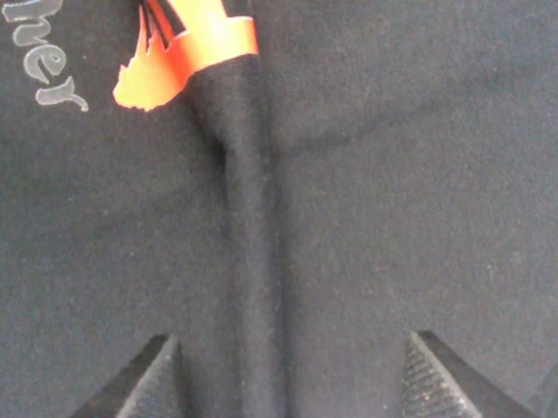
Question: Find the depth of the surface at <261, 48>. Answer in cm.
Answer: approx. 12.8 cm

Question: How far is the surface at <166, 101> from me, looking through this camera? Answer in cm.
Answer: approx. 12.5 cm

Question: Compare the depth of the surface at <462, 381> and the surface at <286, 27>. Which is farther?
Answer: the surface at <286, 27>

